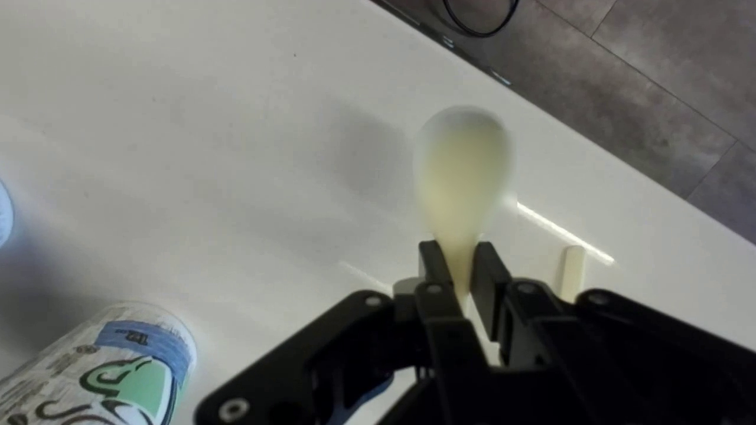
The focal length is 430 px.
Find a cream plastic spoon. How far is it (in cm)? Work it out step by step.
Pixel: (463, 159)
Opposite edges: (417, 195), (493, 206)
Apparent size = √((493 − 417)² + (206 − 195)²) = 77 px
Real size ≈ 3.2 cm
Depth = focal length × real size / apparent size = 430 × 3.2 / 77 = 17.9 cm
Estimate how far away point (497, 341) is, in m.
0.14
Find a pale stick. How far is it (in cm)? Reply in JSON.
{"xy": [572, 273], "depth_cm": 21.6}
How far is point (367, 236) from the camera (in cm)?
21.6
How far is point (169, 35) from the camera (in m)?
0.18
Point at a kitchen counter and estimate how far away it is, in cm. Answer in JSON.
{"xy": [176, 148], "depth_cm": 20.2}
